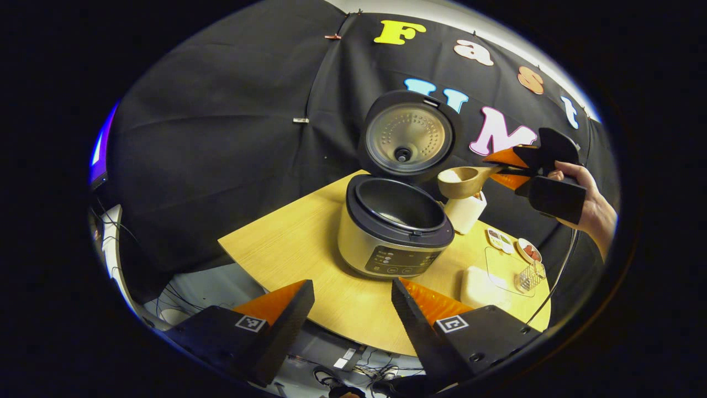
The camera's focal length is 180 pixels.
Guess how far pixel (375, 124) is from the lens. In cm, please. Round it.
35 centimetres.
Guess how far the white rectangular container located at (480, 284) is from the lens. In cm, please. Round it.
31 centimetres.
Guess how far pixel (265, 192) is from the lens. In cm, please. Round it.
88 centimetres.
